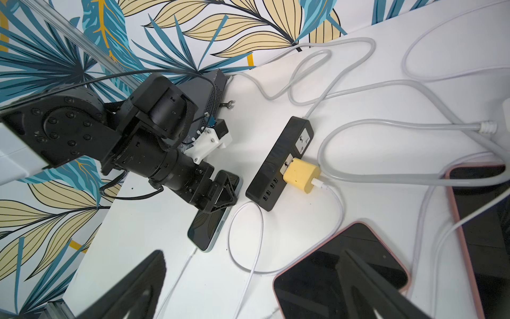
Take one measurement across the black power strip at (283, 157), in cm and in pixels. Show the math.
Real size ≈ 15.3 cm
Edge pixels: (256, 203), (307, 119)
Apparent size = √((307 − 256)² + (203 − 119)²) = 98 px
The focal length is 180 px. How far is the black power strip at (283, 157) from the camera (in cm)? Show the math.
Distance = focal length × real size / apparent size = 180 × 15.3 / 98 = 28.1 cm
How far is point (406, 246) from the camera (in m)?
0.21
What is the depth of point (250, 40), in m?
0.51
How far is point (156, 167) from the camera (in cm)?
24.7
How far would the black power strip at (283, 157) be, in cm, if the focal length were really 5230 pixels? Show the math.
Distance = focal length × real size / apparent size = 5230 × 15.3 / 98 = 816.5 cm
